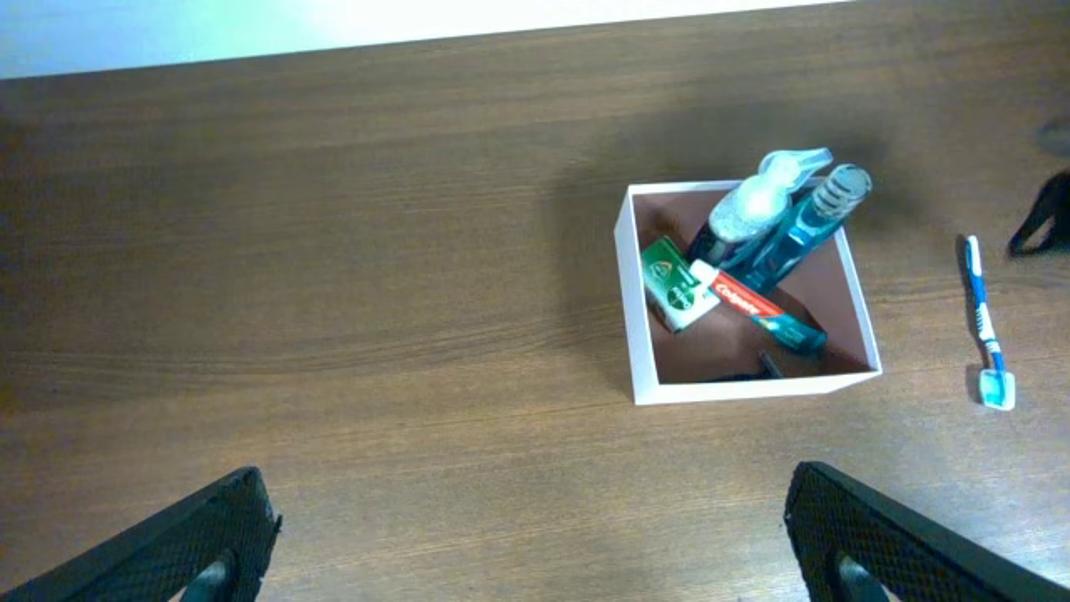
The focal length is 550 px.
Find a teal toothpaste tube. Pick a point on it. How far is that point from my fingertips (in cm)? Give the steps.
Where the fingertips would meet: at (532, 493), depth ≈ 9.5 cm
Teal toothpaste tube: at (805, 340), depth ≈ 52.7 cm
Ahead = object depth - fingertip depth = 52.7 - 9.5 = 43.2 cm
Right of the fingertips ≈ 26.1 cm
Down from the fingertips ≈ 0.4 cm
Distance = √(ahead² + right² + down²) = √(43.2² + 26.1² + 0.4²) = 50.5 cm
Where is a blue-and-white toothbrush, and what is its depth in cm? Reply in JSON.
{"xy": [997, 378], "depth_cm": 53.3}
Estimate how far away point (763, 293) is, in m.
0.554
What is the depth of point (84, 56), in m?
0.649
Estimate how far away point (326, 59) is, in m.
0.674
